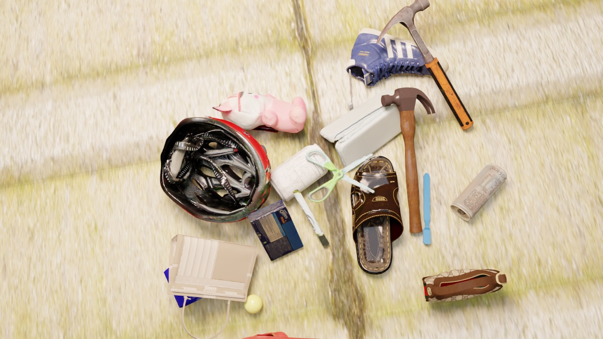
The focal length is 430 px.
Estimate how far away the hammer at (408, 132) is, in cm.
96.2
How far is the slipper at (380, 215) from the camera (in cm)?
96.0
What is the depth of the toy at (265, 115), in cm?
101.4
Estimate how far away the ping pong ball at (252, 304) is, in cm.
94.4
